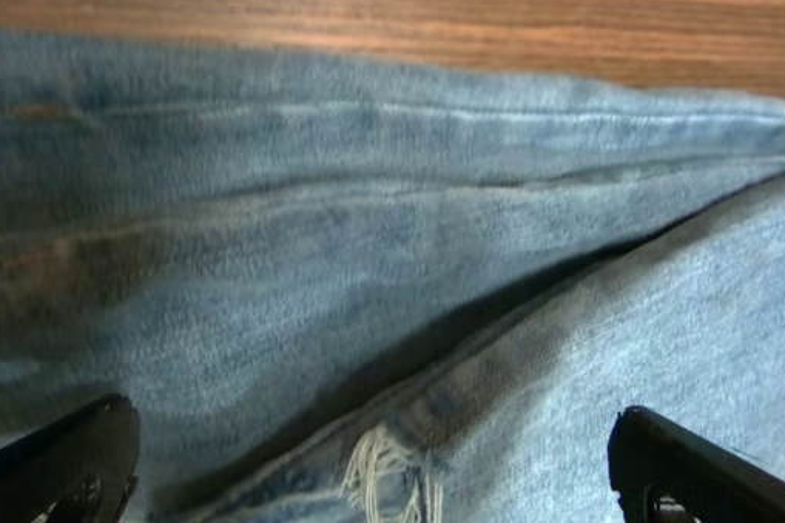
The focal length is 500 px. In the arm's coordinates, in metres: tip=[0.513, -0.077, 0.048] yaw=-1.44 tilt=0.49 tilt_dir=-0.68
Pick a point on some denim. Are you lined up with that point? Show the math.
Denim: pixel (384, 263)
Going straight down, the gripper lands at: (324, 361)
Error right in the image ≈ 0.014 m
Error up in the image ≈ 0.025 m
Image right, in the arm's axes = (cos(yaw), sin(yaw)) = (cos(-1.44), sin(-1.44)) = (0.130, -0.991)
Image up, in the arm's axes = (-sin(yaw), cos(yaw)) = (0.991, 0.130)
Move = error right * image right + error up * image up = 0.014 * (0.130, -0.991) + 0.025 * (0.991, 0.130) = (0.027, -0.011) m
Goal = tip + move = (0.513, -0.077) + (0.027, -0.011) = (0.540, -0.088) m
Distance to move = sqrt(0.027^2 + (-0.011)^2) = 0.029 m
Lined up (within 0.02 m)? 0.029 >= 0.02, so no
